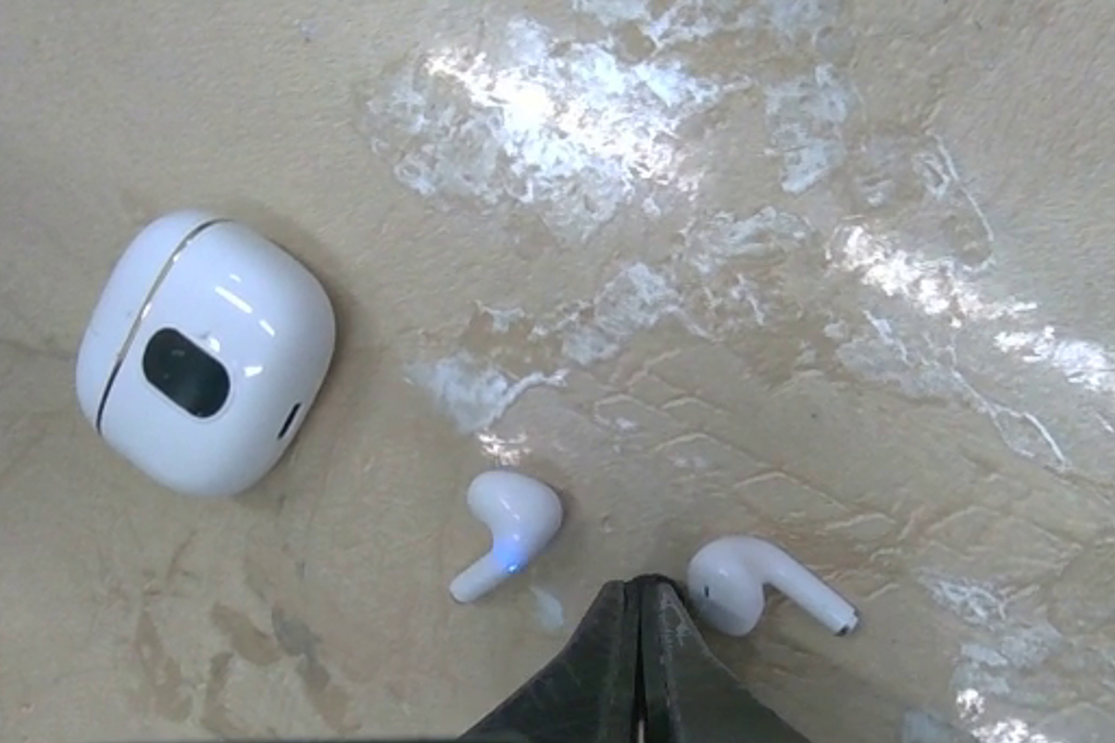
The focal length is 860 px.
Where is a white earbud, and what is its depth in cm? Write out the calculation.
Location: (524, 513)
Opposite edges: (500, 583), (520, 474)
Size in the image = sqrt((520 - 500)**2 + (583 - 474)**2) = 111 px
Real size ~ 2.2 cm
Depth = focal length * real size / size in the image = 860 * 2.2 / 111 = 17.0 cm
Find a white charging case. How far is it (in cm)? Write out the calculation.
Location: (205, 355)
Opposite edges: (137, 463), (270, 241)
Size in the image = sqrt((270 - 137)**2 + (463 - 241)**2) = 259 px
Real size ~ 5.1 cm
Depth = focal length * real size / size in the image = 860 * 5.1 / 259 = 16.9 cm
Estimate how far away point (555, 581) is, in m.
0.174
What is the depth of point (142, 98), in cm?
18.2
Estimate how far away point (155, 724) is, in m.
0.201
